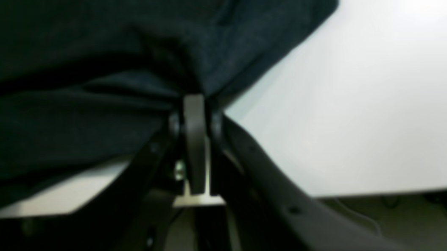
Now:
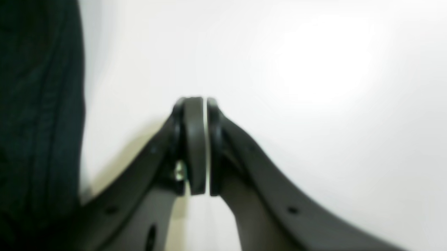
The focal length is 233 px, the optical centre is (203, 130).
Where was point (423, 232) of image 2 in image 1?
out of view
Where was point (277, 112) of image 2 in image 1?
out of view
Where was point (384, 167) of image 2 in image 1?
out of view
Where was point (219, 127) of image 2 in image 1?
on the gripper
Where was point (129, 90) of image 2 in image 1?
out of view
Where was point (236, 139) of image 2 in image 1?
on the gripper
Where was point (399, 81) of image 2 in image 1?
out of view
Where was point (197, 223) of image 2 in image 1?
[339, 50]
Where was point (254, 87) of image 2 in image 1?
out of view
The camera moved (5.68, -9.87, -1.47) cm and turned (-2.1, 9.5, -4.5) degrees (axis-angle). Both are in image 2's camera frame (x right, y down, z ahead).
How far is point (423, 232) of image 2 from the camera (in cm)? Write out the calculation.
Same point in image 1: out of view, so can't triangulate
Depth ≈ 14.0 cm
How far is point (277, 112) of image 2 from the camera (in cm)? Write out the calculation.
Same point in image 1: out of view, so can't triangulate
Depth ≈ 13.9 cm
